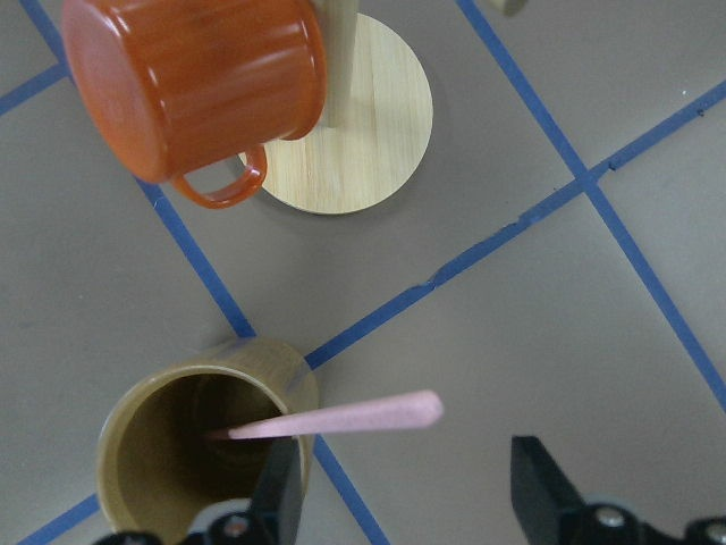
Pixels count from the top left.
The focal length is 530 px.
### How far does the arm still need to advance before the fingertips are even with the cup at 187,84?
22 mm

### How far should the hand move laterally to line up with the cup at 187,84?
69 mm left

